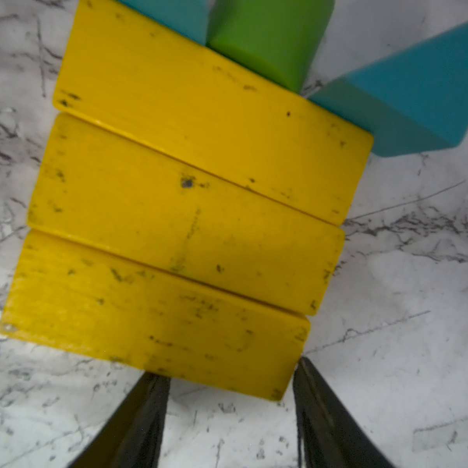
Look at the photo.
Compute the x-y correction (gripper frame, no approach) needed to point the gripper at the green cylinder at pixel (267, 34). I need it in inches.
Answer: right 0.3 inches; up 3.9 inches
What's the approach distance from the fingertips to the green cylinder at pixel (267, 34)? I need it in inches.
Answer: 0.9 inches
